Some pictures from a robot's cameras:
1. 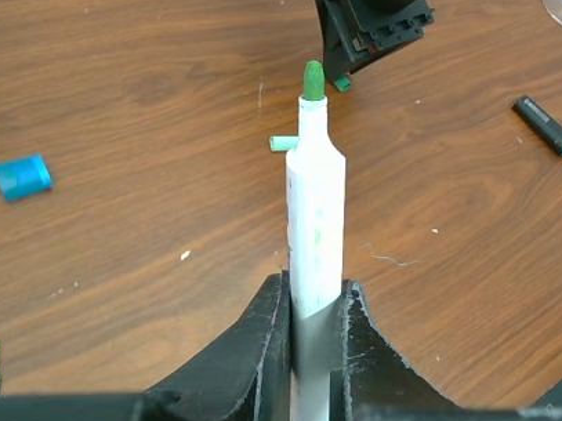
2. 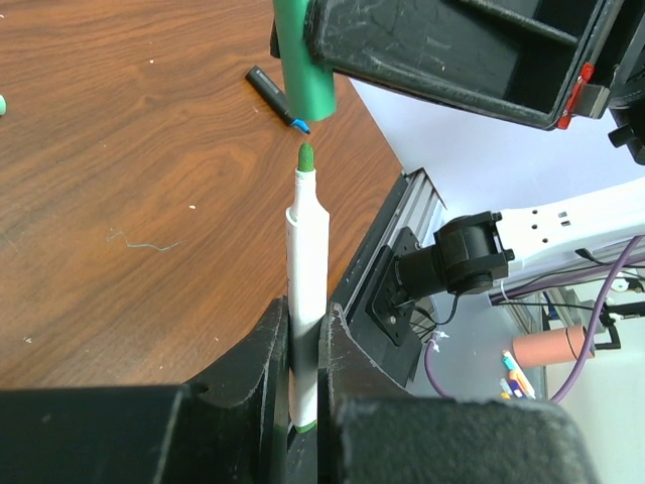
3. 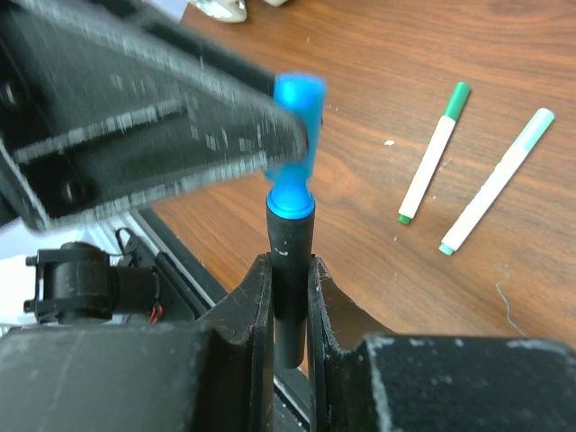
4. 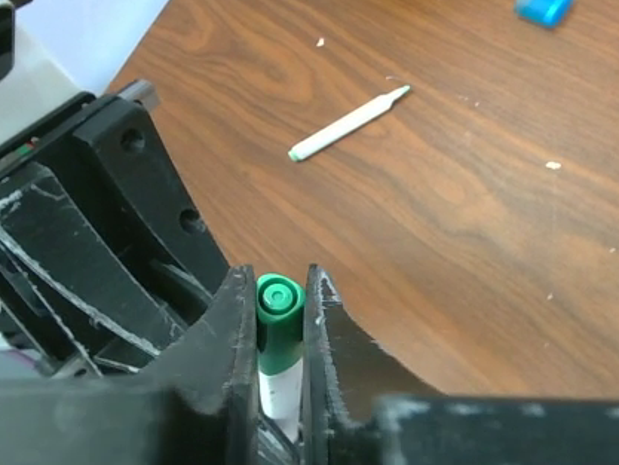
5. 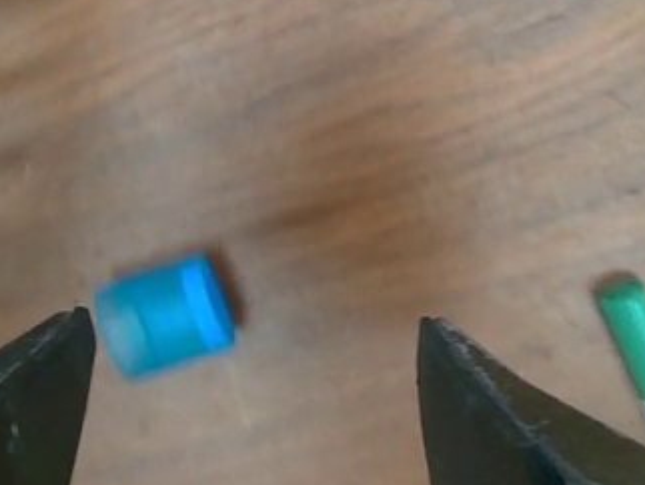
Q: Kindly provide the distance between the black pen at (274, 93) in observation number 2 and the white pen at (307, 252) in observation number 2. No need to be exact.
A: approx. 0.39 m
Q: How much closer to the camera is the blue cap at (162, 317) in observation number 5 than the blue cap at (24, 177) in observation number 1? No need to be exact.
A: 0.18 m
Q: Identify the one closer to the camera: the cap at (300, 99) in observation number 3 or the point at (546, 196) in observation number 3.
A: the cap at (300, 99) in observation number 3
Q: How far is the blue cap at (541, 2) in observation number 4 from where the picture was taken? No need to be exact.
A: approx. 0.41 m
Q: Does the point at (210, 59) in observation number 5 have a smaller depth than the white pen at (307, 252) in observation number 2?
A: no
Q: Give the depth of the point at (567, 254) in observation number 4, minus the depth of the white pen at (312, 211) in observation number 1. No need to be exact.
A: 0.27 m
